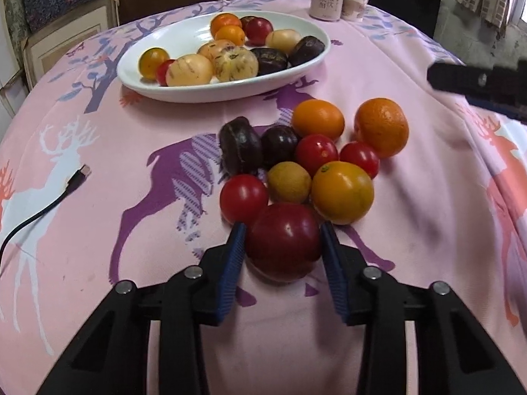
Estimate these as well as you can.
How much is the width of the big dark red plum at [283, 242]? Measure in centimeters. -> Close to 3.5 centimeters.
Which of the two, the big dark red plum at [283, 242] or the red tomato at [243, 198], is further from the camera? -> The red tomato is the more distant one.
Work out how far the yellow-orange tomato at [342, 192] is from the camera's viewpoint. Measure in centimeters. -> About 12.2 centimeters from the camera.
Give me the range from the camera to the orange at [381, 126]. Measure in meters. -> Looks like 0.154 meters.
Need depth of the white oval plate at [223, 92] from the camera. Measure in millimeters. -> The depth is 175 millimeters.
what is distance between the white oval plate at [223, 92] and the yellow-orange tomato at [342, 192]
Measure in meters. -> Straight line: 0.119 meters.
